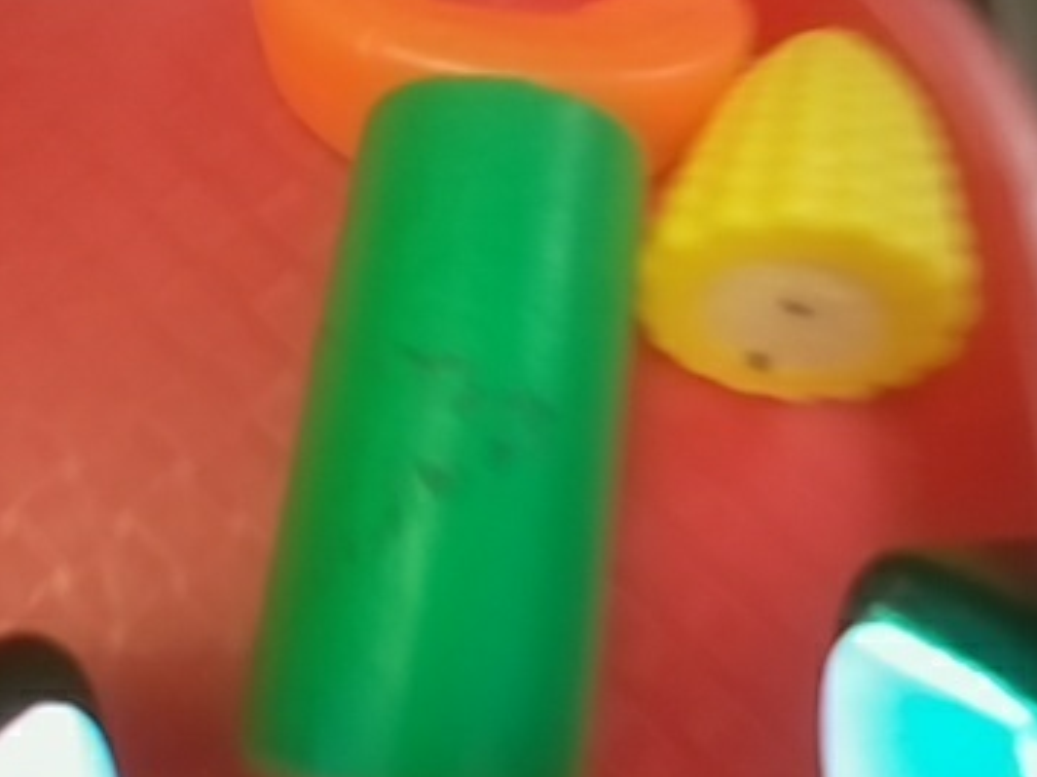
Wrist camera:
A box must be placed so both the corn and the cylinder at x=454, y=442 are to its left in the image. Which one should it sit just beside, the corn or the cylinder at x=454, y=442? The corn.
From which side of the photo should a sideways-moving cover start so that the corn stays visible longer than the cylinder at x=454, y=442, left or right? Left.
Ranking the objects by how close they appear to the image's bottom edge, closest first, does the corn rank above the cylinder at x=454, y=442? No.
